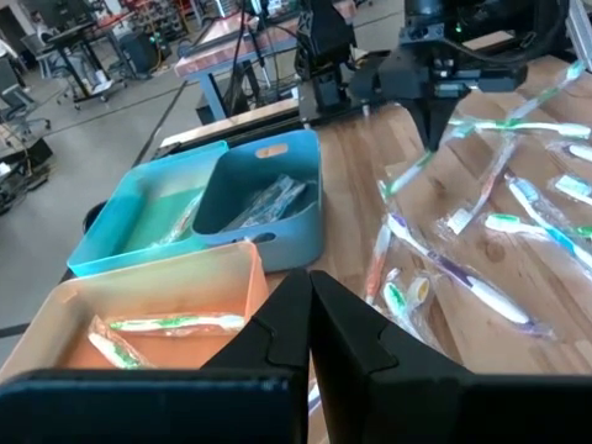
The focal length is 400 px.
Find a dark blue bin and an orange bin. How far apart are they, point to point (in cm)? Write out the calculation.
Dark blue bin: at (284, 154), depth ≈ 56.6 cm
Orange bin: at (210, 281), depth ≈ 44.8 cm
Offset in the image plane ≈ 18.5 cm
Depth offset = 56.6 − 44.8 = 11.8 cm
Straight-line distance = √(offset in the image plane² + depth offset²) = √(18.5² + 11.8²) = 21.9 cm
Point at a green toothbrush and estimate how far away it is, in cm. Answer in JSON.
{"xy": [503, 222], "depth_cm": 39.4}
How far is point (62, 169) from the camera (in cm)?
403.3
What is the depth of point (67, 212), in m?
3.116
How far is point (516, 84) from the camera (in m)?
0.378
